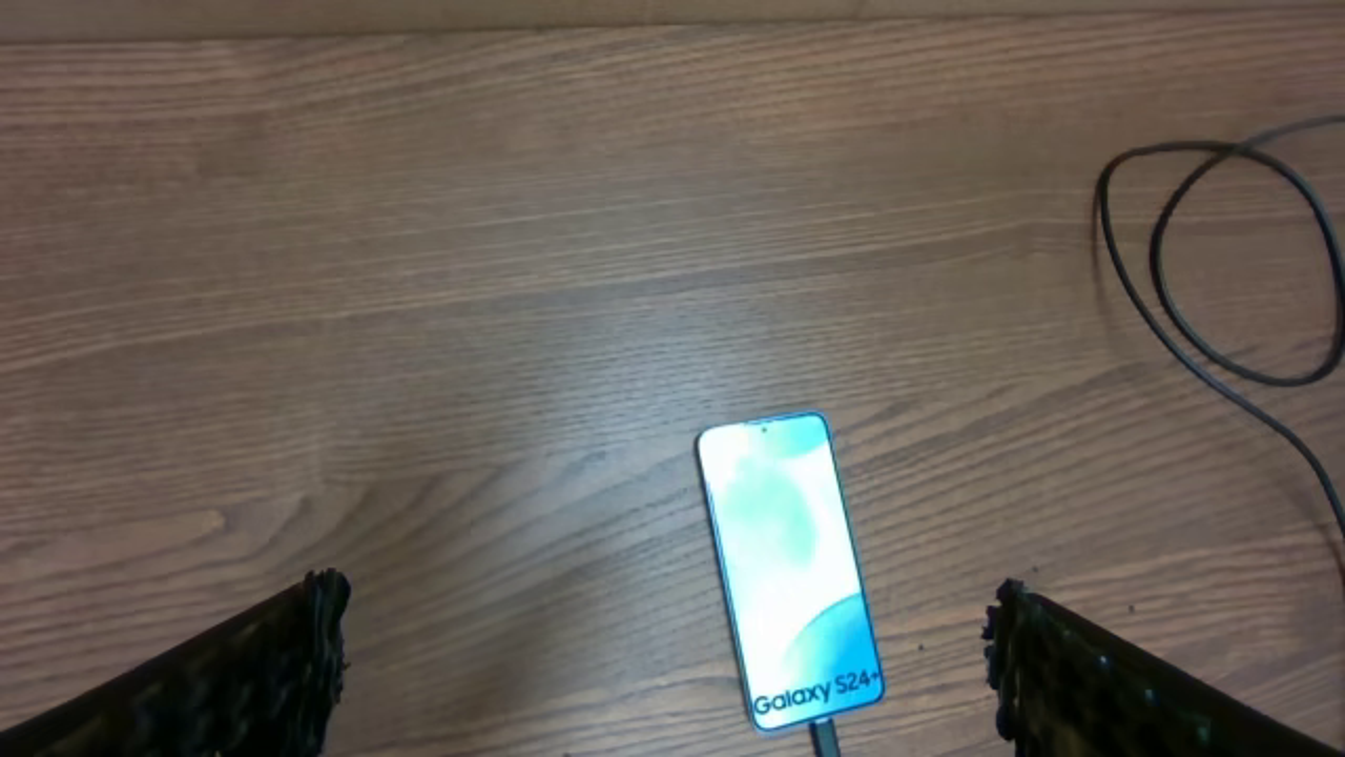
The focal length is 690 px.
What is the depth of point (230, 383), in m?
0.338
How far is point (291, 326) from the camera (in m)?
0.348
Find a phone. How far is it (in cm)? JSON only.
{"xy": [810, 663], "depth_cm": 35.5}
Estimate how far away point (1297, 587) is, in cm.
42.9
